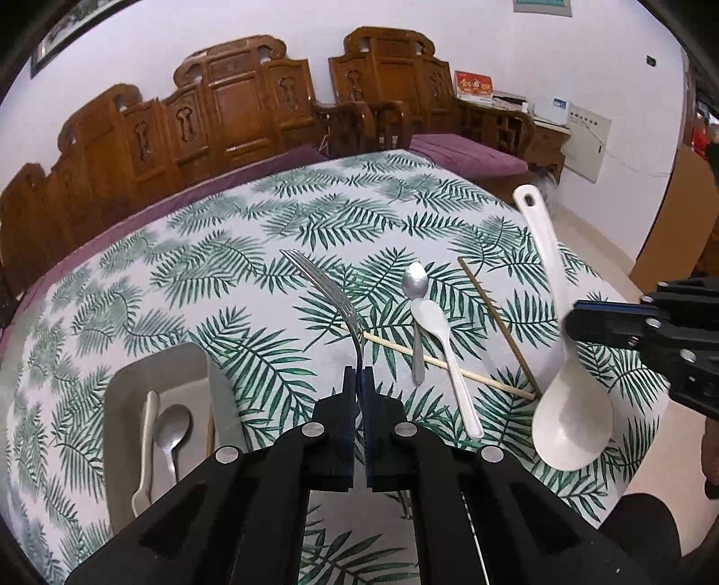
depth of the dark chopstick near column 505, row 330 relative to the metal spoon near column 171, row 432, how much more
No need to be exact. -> The gap is 7cm.
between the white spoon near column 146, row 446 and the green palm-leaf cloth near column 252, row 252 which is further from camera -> The green palm-leaf cloth is the more distant one.
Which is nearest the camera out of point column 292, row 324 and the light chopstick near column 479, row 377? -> The light chopstick near column 479, row 377.
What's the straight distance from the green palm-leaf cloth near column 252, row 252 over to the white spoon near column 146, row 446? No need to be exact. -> Roughly 29cm.
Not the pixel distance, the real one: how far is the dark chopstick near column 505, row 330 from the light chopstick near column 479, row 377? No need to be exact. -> About 7cm, straight-line.
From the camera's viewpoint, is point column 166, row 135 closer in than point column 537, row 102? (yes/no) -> Yes
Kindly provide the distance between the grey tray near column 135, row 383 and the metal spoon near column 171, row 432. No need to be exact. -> It comes to 6cm.
